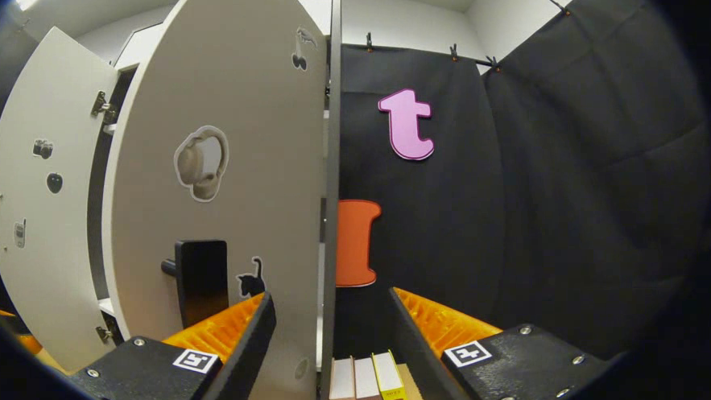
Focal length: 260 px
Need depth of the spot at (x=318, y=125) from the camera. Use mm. 326 millimetres
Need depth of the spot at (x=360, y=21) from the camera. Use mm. 1349 millimetres
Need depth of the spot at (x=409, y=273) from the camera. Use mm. 772 millimetres
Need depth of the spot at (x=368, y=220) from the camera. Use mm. 773 millimetres
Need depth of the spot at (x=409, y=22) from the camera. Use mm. 1385 millimetres
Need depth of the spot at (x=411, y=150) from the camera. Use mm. 801 millimetres
